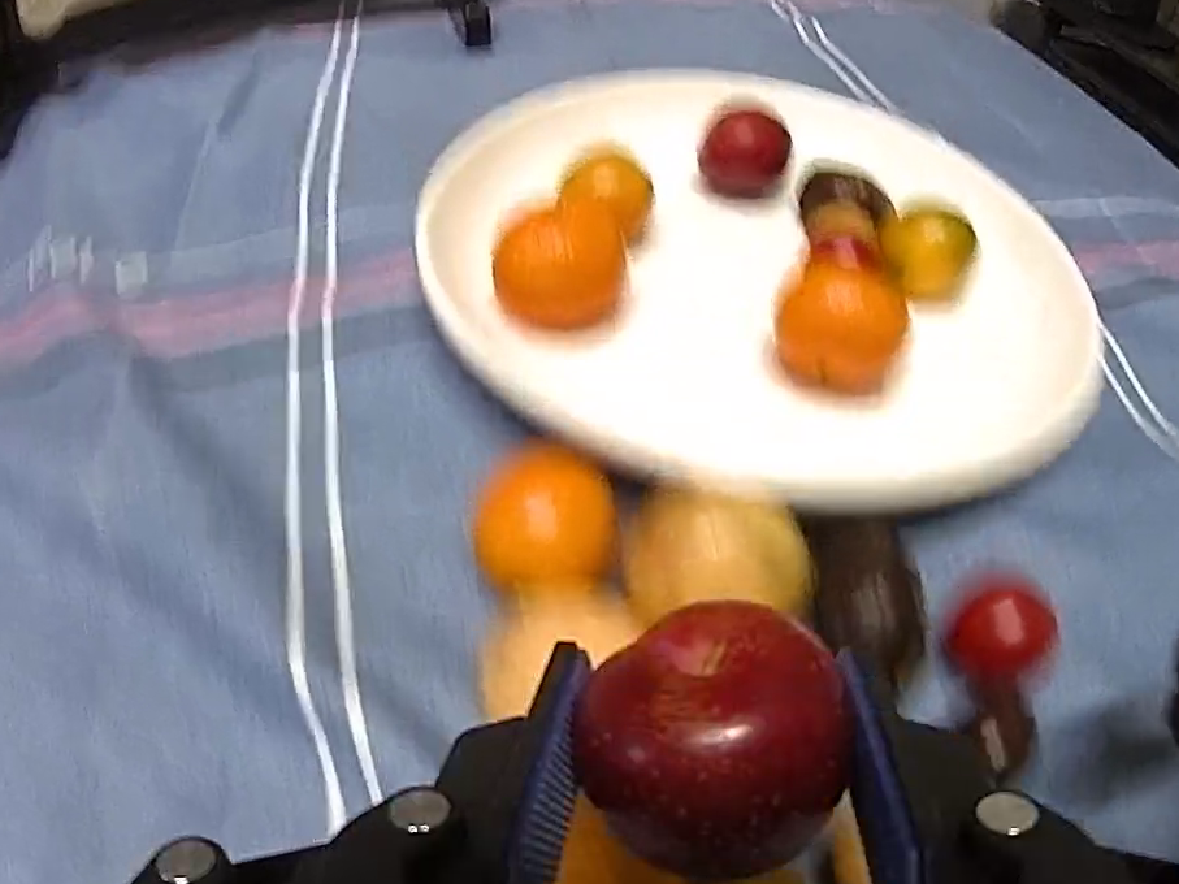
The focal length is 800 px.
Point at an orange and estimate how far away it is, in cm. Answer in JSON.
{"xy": [547, 508], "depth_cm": 19.1}
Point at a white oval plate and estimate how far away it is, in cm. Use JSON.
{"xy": [677, 386], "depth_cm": 26.0}
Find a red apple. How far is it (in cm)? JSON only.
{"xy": [712, 732], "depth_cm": 9.9}
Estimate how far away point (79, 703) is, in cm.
15.8
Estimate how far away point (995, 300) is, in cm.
31.3
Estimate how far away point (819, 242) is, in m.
0.283
